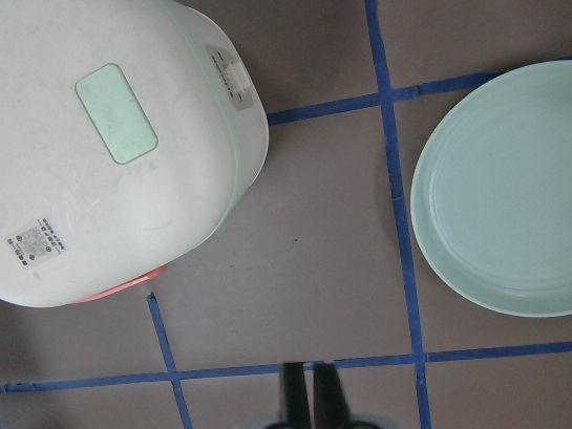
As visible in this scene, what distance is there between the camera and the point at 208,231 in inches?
10.55

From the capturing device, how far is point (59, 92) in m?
0.231

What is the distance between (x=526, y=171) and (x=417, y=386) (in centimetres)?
22.2

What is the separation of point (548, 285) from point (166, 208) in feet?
1.076

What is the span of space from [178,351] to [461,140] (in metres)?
0.334

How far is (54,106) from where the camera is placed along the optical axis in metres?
0.233

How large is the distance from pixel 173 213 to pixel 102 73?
2.94 inches

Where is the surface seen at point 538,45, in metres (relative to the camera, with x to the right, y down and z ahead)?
(0.188, -0.126, 0.364)

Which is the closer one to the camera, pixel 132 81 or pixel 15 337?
pixel 132 81

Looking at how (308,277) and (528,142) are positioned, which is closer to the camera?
(528,142)

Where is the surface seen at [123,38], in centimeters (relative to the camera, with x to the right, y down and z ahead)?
(-7.6, -8.2, 22.4)

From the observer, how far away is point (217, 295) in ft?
1.525

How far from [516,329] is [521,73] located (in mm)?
221

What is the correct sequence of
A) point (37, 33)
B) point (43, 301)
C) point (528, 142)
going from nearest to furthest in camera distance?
point (37, 33) → point (43, 301) → point (528, 142)

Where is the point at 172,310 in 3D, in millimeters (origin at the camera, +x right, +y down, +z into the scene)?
(-112, 96, 478)

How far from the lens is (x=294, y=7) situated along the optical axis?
0.379 metres

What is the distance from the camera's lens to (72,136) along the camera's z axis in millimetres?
236

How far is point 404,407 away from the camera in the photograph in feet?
1.545

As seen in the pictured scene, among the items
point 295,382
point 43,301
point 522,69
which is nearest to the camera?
point 295,382

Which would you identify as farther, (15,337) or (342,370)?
(15,337)

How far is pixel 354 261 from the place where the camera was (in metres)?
0.435

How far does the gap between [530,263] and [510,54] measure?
0.169 meters

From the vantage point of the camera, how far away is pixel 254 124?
33.1 centimetres
